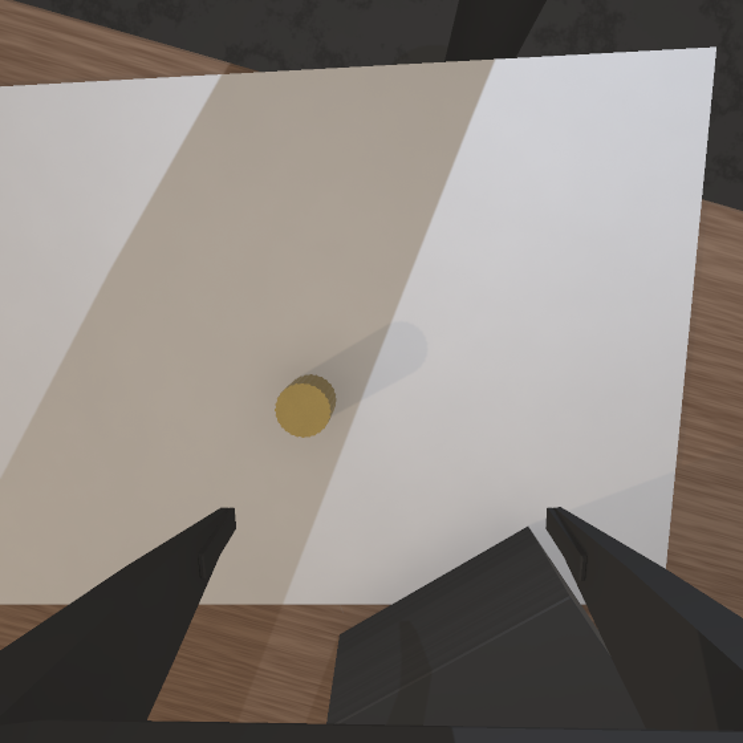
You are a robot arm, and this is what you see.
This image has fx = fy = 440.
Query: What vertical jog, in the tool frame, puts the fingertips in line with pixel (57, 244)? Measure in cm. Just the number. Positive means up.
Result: +9.4
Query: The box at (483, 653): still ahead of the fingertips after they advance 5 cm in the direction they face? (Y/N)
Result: Y
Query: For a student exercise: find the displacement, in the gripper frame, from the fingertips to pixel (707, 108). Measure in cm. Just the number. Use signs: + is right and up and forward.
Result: [+17.6, +16.6, +14.9]
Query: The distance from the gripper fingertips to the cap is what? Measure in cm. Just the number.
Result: 12.7
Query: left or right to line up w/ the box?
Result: right
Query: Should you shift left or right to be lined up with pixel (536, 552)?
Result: right
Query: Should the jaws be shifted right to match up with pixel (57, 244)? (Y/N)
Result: N
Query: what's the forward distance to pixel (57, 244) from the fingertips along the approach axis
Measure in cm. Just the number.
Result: 15.0
